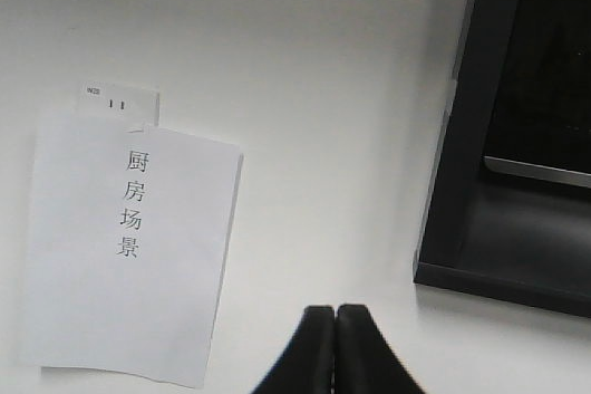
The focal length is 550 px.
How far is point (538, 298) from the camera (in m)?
0.529
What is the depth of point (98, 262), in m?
0.605
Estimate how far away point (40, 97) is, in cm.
59.0
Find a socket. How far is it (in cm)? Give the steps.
Position in the image: (108, 101)
Endpoints: (78, 95), (158, 109)
Apparent size = √((158 − 78)² + (109 − 95)²) = 81 px
Actual size ≈ 8.6 cm
Depth = focal length × actual size ÷ apparent size = 550 × 8.6 ÷ 81 = 58.4 cm
